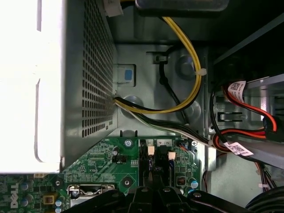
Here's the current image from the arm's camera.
Q: Is point x=216, y=154 nearer to the camera than the perforated grey power supply located at x=84, y=85, or the other way round?
A: The perforated grey power supply located at x=84, y=85 is closest.
Q: From where this photo was taken, how far away is point x=175, y=25 (metres)? No need to be exact.
A: About 0.12 m from the camera.
Q: For this image, determine the depth of point x=265, y=173. Answer in metres. No need to be exact.
A: About 0.16 m from the camera.
Q: Is point x=75, y=47 nearer to the camera than point x=155, y=61, or the other way round?
A: Point x=75, y=47.
Q: In terms of depth, which comes first from the camera: point x=141, y=128 or point x=11, y=92?
A: Point x=11, y=92 is nearer the lens.
Q: what is distance between point x=175, y=25 and the perforated grey power supply located at x=84, y=85
Answer in metres. No need to be exact.
A: Roughly 0.08 m.
